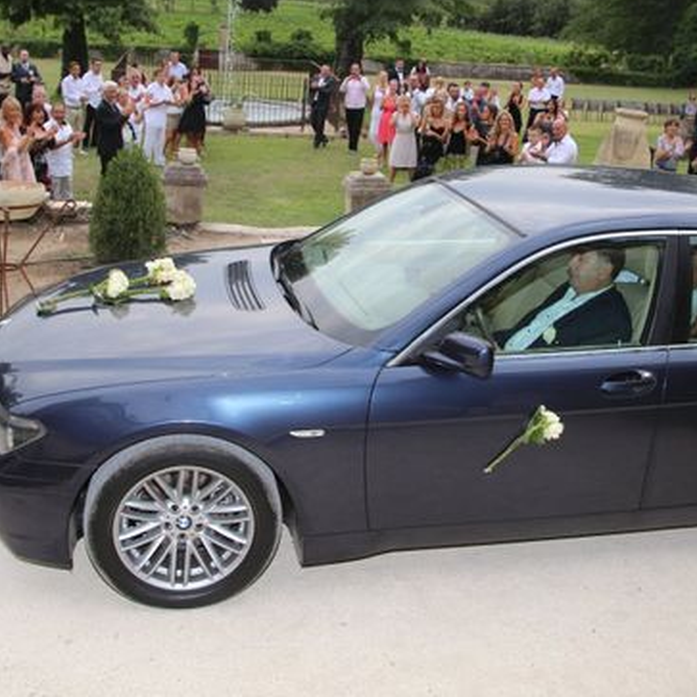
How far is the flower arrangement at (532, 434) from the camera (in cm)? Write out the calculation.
Edge pixels: (546, 406), (486, 474)
True span ≈ 37.1 cm
Span in pixels = sqrt((546 - 486)^2 + (474 - 406)^2) = 91 px
Focal length ≈ 940 px
Distance from the camera = focal length * true span / span in pixels = 940 * 37.1 / 91 = 383.2 cm
